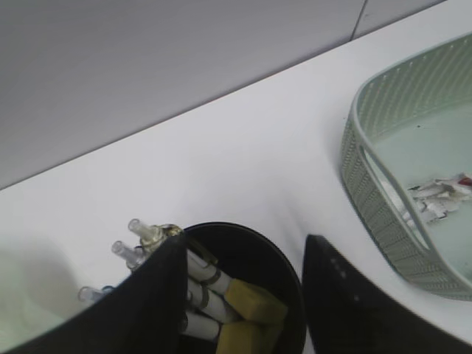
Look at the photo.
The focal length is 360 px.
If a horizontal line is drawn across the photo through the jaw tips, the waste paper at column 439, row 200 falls above it.
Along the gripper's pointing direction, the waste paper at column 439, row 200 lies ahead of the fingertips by 15.2 centimetres.
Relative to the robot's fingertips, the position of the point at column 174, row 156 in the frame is higher.
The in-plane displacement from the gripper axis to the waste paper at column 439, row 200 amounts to 15.3 centimetres to the right and 5.5 centimetres down.
